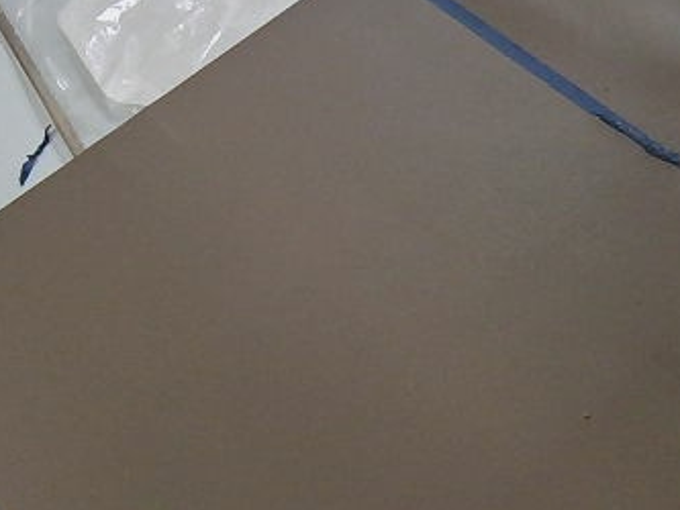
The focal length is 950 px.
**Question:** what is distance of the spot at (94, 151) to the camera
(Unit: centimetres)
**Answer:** Roughly 58.2 centimetres from the viewpoint.

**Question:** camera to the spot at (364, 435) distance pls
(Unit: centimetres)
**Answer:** It's 47.4 centimetres away.

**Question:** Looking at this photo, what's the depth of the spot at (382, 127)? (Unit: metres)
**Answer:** The spot at (382, 127) sits about 0.570 metres away.

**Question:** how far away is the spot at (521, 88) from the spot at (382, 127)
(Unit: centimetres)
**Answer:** It's about 8.6 centimetres.

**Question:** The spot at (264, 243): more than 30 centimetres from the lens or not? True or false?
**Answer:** true

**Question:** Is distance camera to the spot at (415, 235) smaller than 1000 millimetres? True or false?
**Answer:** true

